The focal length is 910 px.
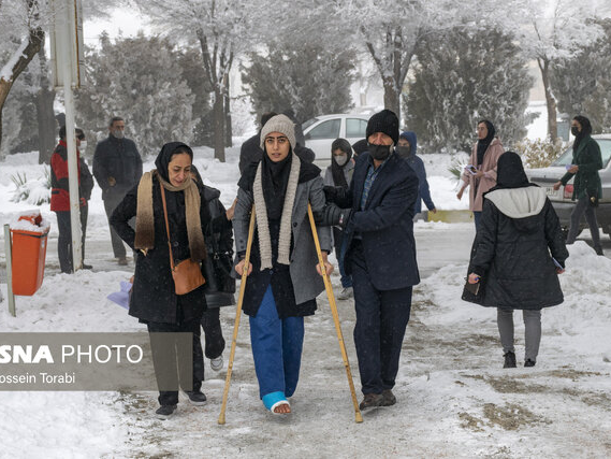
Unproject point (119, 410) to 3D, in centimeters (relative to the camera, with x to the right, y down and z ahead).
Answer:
(-117, 114, 575)

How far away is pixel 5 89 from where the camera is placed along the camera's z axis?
840cm

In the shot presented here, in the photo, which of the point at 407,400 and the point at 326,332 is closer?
the point at 407,400

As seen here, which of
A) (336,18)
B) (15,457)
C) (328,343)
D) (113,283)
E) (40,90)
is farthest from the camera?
(40,90)

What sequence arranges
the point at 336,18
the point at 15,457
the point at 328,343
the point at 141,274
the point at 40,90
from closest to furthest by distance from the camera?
the point at 15,457
the point at 141,274
the point at 328,343
the point at 336,18
the point at 40,90

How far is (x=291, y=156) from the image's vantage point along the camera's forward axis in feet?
18.0

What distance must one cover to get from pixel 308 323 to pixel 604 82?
26047mm

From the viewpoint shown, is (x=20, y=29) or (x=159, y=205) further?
(x=20, y=29)

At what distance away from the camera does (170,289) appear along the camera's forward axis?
553 cm

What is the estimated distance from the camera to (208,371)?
681cm

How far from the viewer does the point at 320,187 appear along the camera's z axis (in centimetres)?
558

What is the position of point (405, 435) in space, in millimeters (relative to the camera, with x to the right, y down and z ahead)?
(553, 1142, 5064)

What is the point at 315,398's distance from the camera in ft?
19.7

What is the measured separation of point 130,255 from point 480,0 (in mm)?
14418

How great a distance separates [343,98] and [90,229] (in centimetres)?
1563

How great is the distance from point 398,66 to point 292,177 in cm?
2053

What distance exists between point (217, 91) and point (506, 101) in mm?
8840

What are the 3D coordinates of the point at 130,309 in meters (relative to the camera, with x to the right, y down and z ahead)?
(-1.07, 0.49, 5.59)

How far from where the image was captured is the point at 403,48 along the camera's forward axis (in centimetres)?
2520

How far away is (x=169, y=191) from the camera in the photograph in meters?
5.56

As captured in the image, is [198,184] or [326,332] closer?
[198,184]

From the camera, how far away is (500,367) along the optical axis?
23.2 ft

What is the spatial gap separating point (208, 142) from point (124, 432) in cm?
2775
